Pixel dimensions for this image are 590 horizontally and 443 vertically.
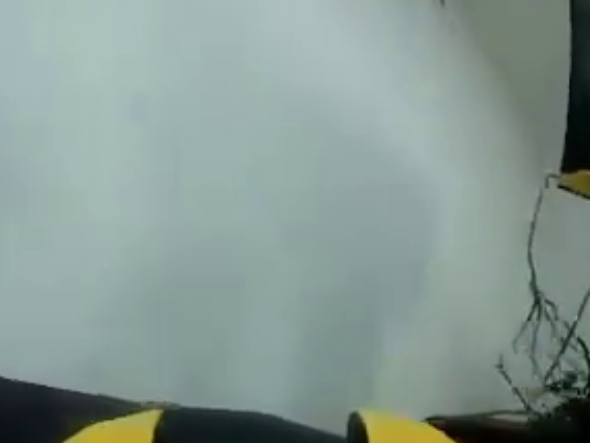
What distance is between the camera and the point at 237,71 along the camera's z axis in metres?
0.810

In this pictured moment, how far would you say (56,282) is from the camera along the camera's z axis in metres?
0.550

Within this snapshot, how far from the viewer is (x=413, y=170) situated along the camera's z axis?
125.6cm

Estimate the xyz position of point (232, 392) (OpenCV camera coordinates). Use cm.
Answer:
(-11.1, 31.7, 76.3)

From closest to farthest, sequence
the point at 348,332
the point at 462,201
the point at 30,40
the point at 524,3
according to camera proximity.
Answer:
the point at 30,40
the point at 348,332
the point at 462,201
the point at 524,3

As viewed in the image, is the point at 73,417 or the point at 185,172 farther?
the point at 185,172

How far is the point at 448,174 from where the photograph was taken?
142.2cm

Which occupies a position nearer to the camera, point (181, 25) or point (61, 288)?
point (61, 288)

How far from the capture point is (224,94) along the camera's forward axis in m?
0.788

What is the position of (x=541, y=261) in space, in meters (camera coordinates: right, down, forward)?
(1.367, 0.218, 2.139)

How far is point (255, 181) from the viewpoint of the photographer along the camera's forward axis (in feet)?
2.721

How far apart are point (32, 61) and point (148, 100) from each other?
20.6 cm

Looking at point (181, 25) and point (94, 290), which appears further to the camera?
point (181, 25)

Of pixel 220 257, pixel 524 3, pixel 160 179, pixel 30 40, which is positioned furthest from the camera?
pixel 524 3

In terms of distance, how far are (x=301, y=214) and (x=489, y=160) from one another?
1205 mm

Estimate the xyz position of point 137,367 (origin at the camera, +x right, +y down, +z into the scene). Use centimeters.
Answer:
(-24.5, 23.2, 63.3)

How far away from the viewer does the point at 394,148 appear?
1.193 metres

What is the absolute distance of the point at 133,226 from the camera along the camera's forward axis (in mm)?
646

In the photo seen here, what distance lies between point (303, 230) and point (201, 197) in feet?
0.833

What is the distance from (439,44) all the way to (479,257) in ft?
2.699

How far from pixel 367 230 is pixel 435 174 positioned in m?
0.430

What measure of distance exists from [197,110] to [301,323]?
47.5 cm

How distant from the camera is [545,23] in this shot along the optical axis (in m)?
1.780
